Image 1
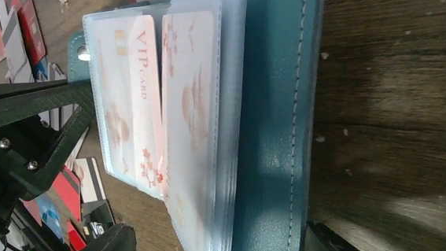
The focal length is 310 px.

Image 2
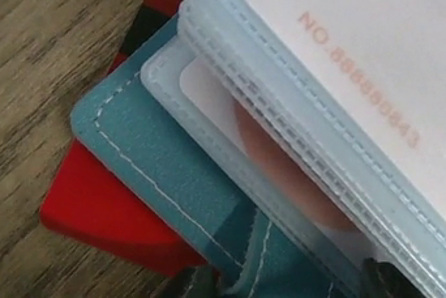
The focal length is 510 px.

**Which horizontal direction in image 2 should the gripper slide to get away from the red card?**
right

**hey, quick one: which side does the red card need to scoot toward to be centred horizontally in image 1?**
right

